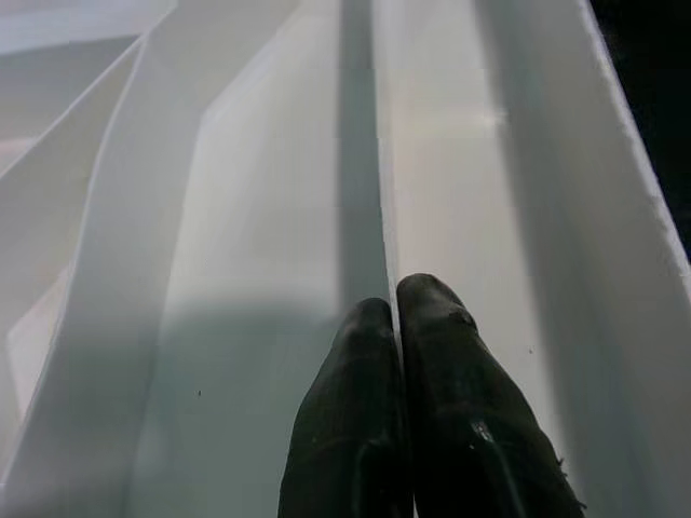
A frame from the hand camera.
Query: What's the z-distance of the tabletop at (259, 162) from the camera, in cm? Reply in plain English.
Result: The tabletop at (259, 162) has a depth from the camera of 15.7 centimeters.
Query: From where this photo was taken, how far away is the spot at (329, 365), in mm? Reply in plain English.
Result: The camera sees the spot at (329, 365) at a depth of 71 millimeters.
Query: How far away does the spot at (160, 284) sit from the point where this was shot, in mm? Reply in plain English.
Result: The distance from the camera to the spot at (160, 284) is 136 millimeters.
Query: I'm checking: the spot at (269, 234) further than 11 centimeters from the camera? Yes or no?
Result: yes
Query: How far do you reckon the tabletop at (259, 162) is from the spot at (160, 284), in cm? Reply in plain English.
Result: As the crow flies, the tabletop at (259, 162) to the spot at (160, 284) is 5.5 centimeters.
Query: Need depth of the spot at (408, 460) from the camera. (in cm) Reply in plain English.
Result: The spot at (408, 460) appears at a camera distance of 6.1 centimeters.
